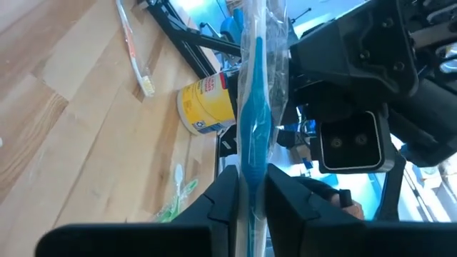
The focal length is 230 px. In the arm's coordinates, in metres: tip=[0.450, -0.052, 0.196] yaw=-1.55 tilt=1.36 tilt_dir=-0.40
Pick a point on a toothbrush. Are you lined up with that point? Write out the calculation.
Toothbrush: at (254, 127)
Going straight down, the gripper lands at: (10, 240)
Error right in the picture ≈ -0.026 m (as if seen from straight overhead; perspective puts the point's pixel right of the landing spot)
Error up in the picture ≈ 0.001 m
Picture right, in the arm's axes = (cos(yaw), sin(yaw)) = (cos(-1.55), sin(-1.55)) = (0.021, -1.000)
Picture up, in the arm's axes = (-sin(yaw), cos(yaw)) = (1.000, 0.021)
Move = error right · picture right + error up · picture up = -0.026 · (0.021, -1.000) + 0.001 · (1.000, 0.021) = (0.000, 0.026) m
Goal = tip + move = (0.450, -0.052) + (0.000, 0.026) = (0.450, -0.026) m
Distance to move = √(0.000² + 0.026²) = 0.026 m
Lined up (within 0.02 m)? 0.026 ≥ 0.02, so no
